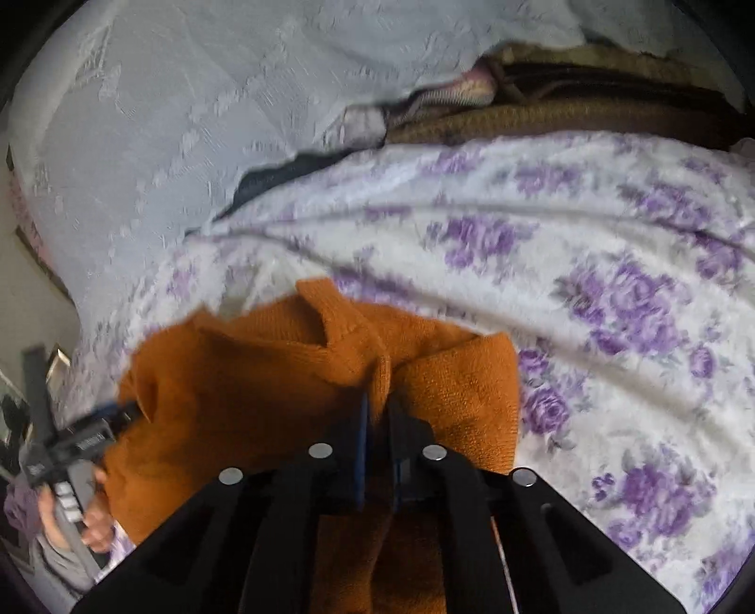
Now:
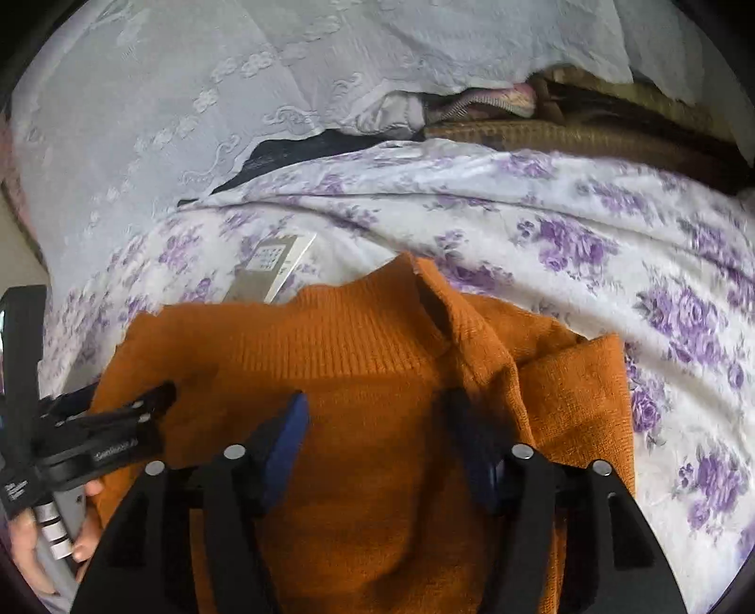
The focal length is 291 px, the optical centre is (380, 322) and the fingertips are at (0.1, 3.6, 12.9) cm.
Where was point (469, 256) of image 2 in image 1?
[378, 267]
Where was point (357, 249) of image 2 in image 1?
[300, 270]
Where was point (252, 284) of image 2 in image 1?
[232, 307]
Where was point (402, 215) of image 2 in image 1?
[331, 236]
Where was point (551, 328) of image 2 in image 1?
[435, 329]
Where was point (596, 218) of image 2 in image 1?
[511, 205]
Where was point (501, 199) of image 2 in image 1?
[415, 204]
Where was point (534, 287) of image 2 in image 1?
[431, 290]
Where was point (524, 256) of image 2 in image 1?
[431, 259]
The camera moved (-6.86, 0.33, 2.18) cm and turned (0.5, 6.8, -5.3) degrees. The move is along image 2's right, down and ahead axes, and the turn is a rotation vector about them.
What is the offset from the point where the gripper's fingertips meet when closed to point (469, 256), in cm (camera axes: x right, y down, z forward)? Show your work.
In image 1: (378, 267)
Lens distortion: small
Corrected for the turn = (378, 267) rotated by (-0.5, -6.8, 5.3) degrees = (348, 268)
Shift in x = 348 - 469 = -121 px
Pixels from centre = 348 - 380 = -32 px
Depth = (focal length × move right - pixels from centre × move ahead) / shift = (291 × (-6.86) - (-32) × 2.18) / (-121) = (-1996.26 - (-69.76)) / (-121) = -1926.5 / (-121) = 15.9 cm
Right of the camera ≈ 5.1 cm
Down from the camera ≈ -3.8 cm
From the fingertips = (right, down, depth) - fingertips = (5.1, -3.8, 15.9) - (0.1, 3.6, 12.9) = (5.0, -7.4, 3.0) cm
Between the fingers? no
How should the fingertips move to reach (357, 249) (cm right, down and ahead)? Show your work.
In image 1: (300, 270)
Lens distortion: small
Corrected for the turn = (300, 270) rotated by (-0.5, -6.8, 5.3) degrees = (267, 262)
Shift in x = 267 - 357 = -90 px
Pixels from centre = 267 - 380 = -113 px
Depth = (focal length × move right - pixels from centre × move ahead) / shift = (291 × (-6.86) - (-113) × 2.18) / (-90) = (-1996.26 - (-246.34)) / (-90) = -1749.92 / (-90) = 19.4 cm
Right of the camera = (x - centre x) × depth / focal length = (357 - 380) × 19.4 / 291 = -1.5 cm
Down from the camera = (y - centre y) × depth / focal length = (249 - 322) × 19.4 / 291 = -4.9 cm
From the fingertips = (right, down, depth) - fingertips = (-1.5, -4.9, 19.4) - (0.1, 3.6, 12.9) = (-1.6, -8.5, 6.5) cm
Between the fingers? no
